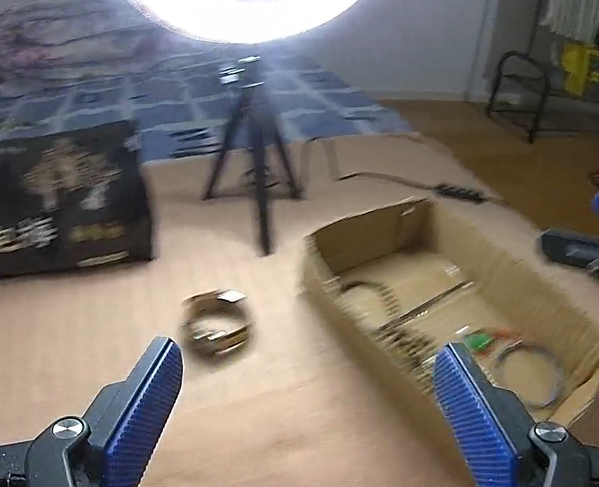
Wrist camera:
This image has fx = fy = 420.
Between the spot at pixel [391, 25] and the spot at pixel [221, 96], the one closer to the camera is the spot at pixel [221, 96].
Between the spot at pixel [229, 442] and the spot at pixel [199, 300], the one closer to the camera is the spot at pixel [229, 442].
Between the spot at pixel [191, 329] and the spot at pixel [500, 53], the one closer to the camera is the spot at pixel [191, 329].
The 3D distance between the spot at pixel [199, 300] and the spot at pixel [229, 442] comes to 13.1 cm.
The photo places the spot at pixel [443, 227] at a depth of 41.7 cm.
